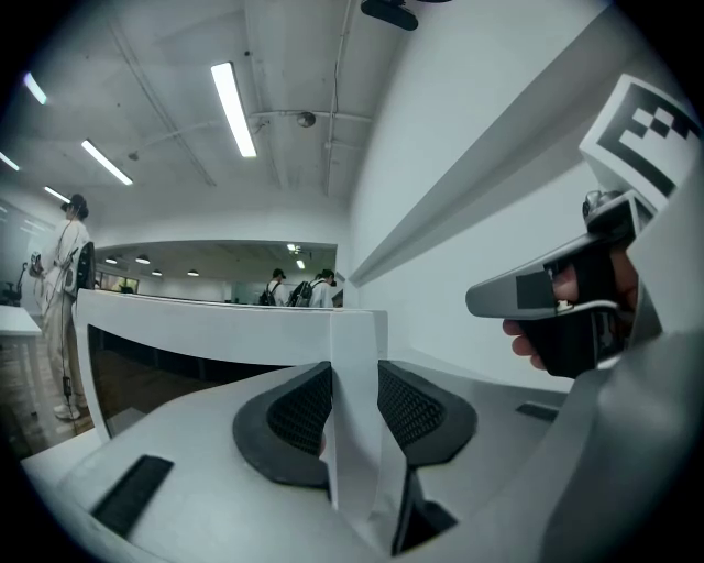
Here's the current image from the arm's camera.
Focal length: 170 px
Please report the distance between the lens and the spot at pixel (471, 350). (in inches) 21.7 in.
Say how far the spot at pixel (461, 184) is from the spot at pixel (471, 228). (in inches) 7.2 in.
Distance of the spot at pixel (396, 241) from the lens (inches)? 46.3 in.
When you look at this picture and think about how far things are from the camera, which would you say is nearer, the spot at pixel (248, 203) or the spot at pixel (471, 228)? The spot at pixel (471, 228).
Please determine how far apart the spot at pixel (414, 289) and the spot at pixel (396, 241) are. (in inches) 15.1 in.
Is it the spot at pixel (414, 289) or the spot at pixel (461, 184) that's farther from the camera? The spot at pixel (414, 289).
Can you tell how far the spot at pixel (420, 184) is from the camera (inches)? 26.6 in.
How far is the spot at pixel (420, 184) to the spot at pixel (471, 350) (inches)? 29.5 in.
